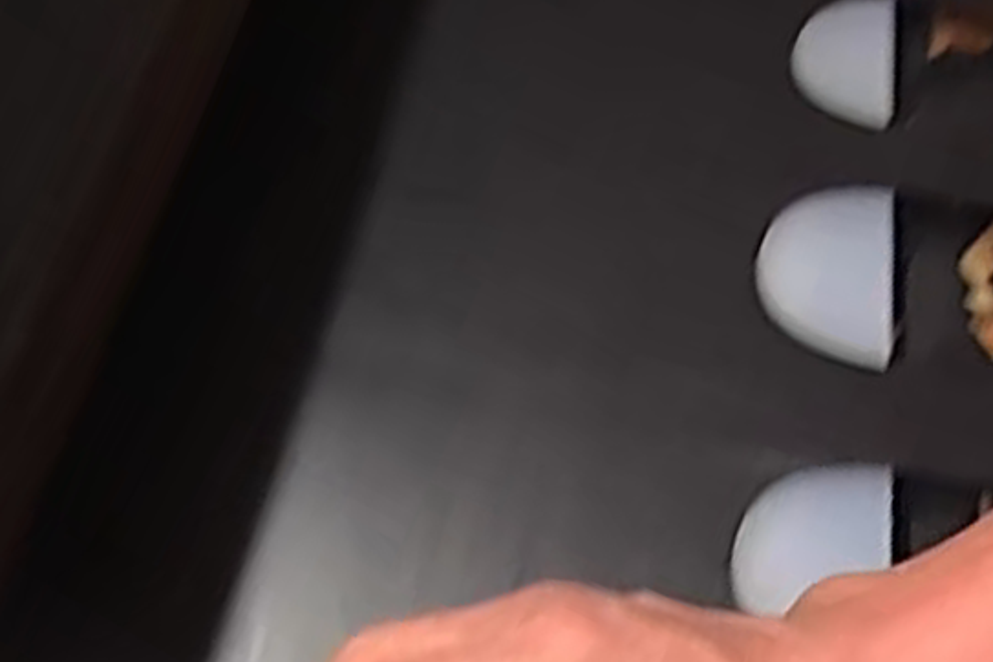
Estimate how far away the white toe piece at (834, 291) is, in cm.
47.2
